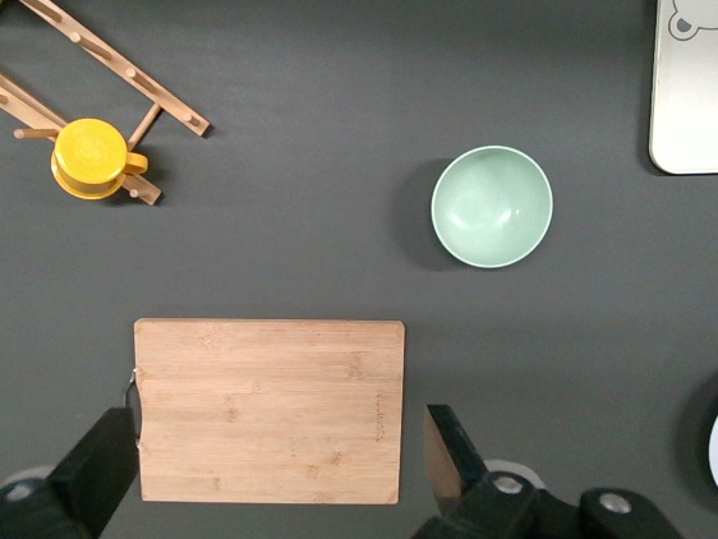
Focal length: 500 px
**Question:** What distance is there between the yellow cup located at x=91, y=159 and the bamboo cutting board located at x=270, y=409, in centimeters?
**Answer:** 35.7

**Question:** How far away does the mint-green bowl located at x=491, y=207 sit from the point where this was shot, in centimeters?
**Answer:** 58.8

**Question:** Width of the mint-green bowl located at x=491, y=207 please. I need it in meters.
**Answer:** 0.134

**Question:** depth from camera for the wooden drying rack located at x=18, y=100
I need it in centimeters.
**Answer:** 52.6

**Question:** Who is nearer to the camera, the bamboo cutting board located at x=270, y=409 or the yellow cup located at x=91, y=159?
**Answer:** yellow cup

